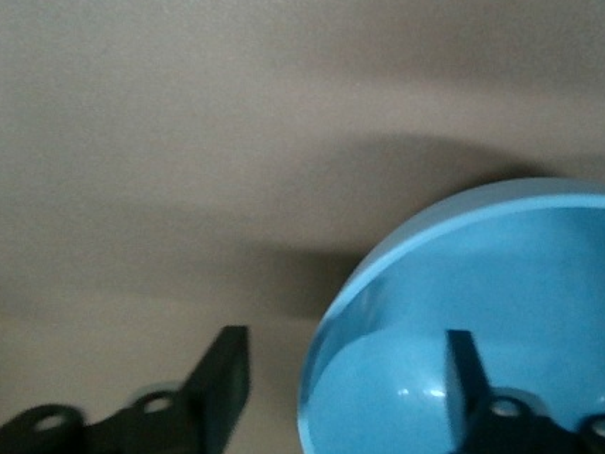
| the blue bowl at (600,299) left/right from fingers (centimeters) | 8.6 to the right |
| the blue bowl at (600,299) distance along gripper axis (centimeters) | 2.6 |
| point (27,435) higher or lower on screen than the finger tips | lower |
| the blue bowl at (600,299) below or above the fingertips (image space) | above |
